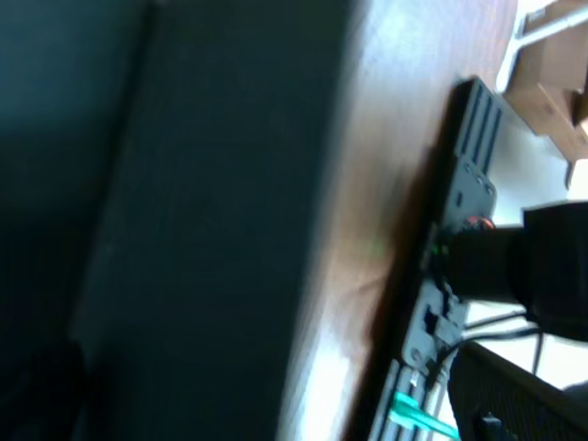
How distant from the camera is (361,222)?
33.7 cm

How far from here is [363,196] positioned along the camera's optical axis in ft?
1.12

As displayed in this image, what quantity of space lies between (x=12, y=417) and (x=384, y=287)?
0.31 m

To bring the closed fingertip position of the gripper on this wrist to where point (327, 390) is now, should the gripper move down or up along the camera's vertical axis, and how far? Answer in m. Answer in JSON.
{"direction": "down", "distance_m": 0.095}

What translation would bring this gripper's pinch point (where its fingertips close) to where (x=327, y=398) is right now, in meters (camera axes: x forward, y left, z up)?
(0.208, -0.033, -0.101)

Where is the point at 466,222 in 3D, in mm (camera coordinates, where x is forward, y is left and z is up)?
(371, -155, -2)

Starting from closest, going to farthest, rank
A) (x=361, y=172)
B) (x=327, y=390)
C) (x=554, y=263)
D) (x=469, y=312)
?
1. (x=554, y=263)
2. (x=327, y=390)
3. (x=361, y=172)
4. (x=469, y=312)

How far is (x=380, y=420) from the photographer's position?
30.5 cm

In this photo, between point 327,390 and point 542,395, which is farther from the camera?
point 327,390

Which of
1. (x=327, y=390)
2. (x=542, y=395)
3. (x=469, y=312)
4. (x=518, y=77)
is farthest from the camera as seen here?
(x=518, y=77)

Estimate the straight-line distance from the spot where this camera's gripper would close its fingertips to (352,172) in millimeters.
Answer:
257

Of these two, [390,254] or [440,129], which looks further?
[440,129]

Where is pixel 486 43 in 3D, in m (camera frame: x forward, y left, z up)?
(0.482, -0.225, 0.208)

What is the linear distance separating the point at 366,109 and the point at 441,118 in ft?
0.36

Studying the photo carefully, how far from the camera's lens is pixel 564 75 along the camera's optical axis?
2.25 meters

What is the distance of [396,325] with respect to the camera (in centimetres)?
34.1

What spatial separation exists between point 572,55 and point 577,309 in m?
2.68

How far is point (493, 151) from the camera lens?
17.04 inches

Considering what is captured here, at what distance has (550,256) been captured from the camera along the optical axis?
0.27 m

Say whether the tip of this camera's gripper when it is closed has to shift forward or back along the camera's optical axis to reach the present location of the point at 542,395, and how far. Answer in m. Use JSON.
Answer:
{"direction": "back", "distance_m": 0.026}

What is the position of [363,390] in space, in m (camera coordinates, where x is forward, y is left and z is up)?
(0.325, -0.055, -0.137)

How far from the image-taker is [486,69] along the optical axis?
18.80 inches

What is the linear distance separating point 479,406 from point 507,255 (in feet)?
0.83

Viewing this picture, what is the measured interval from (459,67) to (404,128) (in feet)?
0.42

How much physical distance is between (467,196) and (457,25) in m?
0.20

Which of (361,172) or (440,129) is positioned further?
(440,129)

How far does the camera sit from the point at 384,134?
362 millimetres
